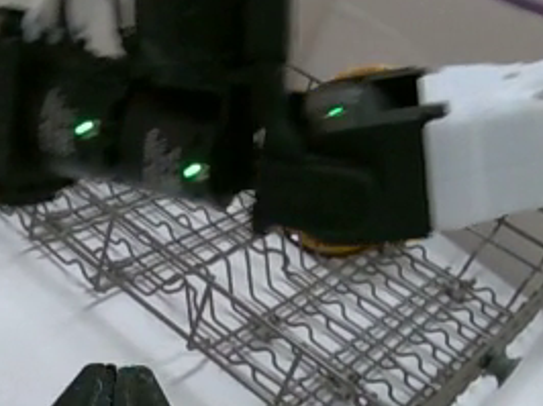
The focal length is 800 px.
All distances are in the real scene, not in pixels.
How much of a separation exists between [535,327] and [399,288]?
0.491 ft

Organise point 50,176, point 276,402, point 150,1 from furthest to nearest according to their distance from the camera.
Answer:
point 276,402 → point 50,176 → point 150,1

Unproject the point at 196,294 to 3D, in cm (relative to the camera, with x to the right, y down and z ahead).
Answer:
(-6.6, 8.1, 70.1)

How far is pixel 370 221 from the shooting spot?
0.353m

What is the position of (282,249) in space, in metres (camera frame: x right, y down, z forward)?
(0.009, 0.047, 0.789)

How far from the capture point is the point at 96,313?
2.096 ft

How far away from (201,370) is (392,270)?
0.286m

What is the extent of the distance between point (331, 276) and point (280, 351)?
0.139 metres

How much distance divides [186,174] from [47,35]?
10.1 centimetres

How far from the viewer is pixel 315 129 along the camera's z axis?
0.356 metres

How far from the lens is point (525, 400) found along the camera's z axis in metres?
0.734

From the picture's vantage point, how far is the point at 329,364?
2.162 feet

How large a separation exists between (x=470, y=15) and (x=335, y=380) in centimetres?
49.0

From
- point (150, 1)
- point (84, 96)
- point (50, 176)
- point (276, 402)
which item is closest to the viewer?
point (150, 1)

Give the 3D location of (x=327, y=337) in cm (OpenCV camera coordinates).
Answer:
(4.8, 11.9, 71.1)

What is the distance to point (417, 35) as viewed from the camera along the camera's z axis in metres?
1.007

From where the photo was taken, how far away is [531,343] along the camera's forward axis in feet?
2.679

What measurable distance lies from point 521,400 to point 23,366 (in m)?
0.439

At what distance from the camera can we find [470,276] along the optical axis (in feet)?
2.882

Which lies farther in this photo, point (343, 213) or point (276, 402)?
point (276, 402)

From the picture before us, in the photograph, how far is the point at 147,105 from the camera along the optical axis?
365 millimetres

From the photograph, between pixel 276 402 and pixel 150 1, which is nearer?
pixel 150 1

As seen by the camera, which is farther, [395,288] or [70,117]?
[395,288]
